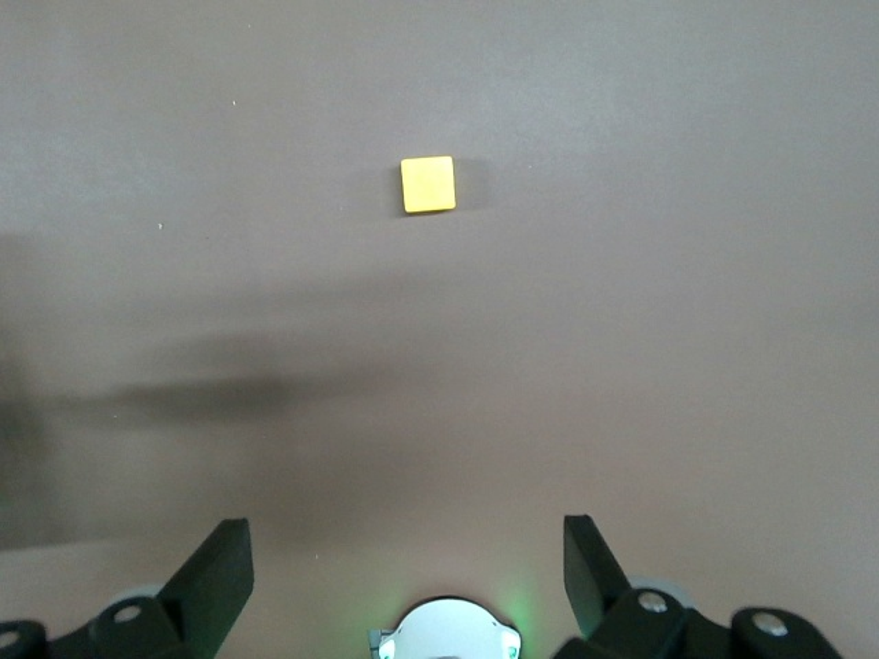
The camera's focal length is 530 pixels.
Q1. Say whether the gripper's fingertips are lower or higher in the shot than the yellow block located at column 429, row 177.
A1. lower

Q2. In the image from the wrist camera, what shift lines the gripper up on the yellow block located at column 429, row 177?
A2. right: 1 mm / up: 168 mm

